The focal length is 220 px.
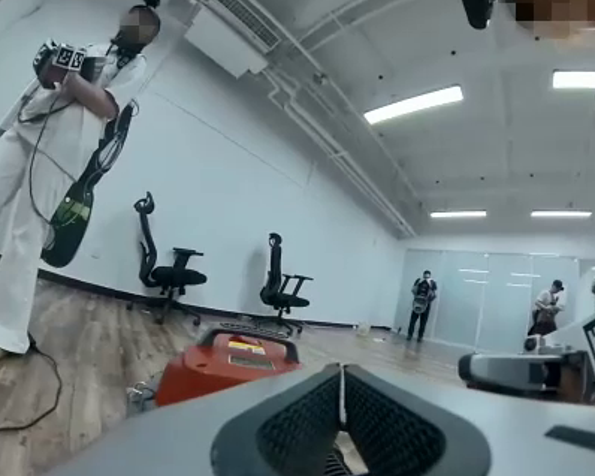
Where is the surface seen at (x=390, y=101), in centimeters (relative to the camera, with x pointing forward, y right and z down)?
(327.4, 147.5, -234.5)

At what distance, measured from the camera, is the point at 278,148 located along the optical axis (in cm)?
349.0

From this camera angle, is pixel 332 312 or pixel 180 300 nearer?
pixel 180 300

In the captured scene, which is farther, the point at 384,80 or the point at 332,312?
the point at 332,312

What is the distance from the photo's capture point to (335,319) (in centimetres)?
434.5

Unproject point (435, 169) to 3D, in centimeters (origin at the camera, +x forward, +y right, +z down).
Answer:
(452.8, 315.4, -165.3)

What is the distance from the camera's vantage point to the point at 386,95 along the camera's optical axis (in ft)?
10.488

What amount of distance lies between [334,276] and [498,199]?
187.05 inches

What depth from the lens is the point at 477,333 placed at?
3.993 m

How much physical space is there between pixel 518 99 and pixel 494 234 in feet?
11.844

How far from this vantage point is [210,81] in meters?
2.696

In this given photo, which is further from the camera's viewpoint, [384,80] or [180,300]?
[384,80]

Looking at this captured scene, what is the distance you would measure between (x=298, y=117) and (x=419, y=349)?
4224 mm

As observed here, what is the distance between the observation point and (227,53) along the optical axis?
239.1cm

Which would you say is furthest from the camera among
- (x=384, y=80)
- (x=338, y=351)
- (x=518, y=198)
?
(x=518, y=198)

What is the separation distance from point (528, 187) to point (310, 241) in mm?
5194

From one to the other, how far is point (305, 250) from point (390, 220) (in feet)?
10.622

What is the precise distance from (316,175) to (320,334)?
106.89 inches

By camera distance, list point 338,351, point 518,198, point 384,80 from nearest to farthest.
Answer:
point 338,351, point 384,80, point 518,198

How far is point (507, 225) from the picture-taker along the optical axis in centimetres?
425.4

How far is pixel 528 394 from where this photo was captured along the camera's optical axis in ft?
0.376

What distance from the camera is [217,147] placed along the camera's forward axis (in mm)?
2855

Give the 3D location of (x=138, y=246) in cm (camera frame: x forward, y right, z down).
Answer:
(227.7, -172.0, 7.0)
